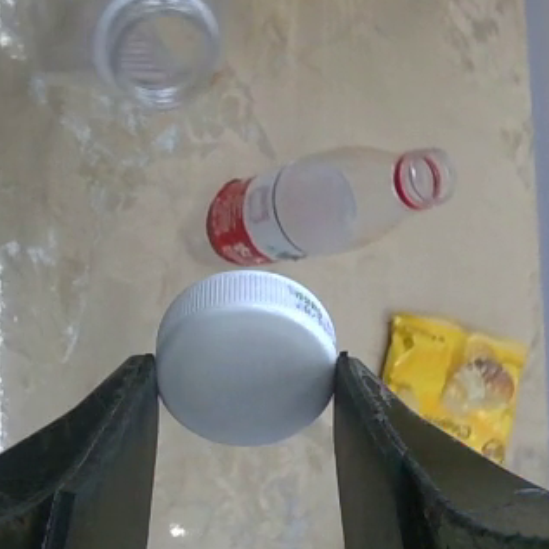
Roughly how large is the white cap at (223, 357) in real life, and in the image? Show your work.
Physical size ~ 3.6 cm
Endpoints: (158, 357), (335, 357)
Size in pixels = 335 - 158 = 177 px
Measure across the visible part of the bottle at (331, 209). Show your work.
Physical size ~ 5.8 cm
Endpoints: (320, 155), (340, 252)
Size in pixels = sqrt((340 - 320)**2 + (252 - 155)**2) = 99 px
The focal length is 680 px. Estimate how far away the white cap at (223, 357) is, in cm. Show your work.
Depth = focal length * physical size / size in pixels = 680 * 3.6 / 177 = 13.8 cm
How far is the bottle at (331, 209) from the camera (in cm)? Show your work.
Depth = focal length * physical size / size in pixels = 680 * 5.8 / 99 = 39.8 cm
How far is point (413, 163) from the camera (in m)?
0.347
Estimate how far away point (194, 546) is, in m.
0.509
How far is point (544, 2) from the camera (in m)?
0.772
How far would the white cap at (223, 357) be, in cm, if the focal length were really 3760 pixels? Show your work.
Depth = focal length * physical size / size in pixels = 3760 * 3.6 / 177 = 76.5 cm
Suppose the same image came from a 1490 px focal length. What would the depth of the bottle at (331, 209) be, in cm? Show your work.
Depth = focal length * physical size / size in pixels = 1490 * 5.8 / 99 = 87.3 cm
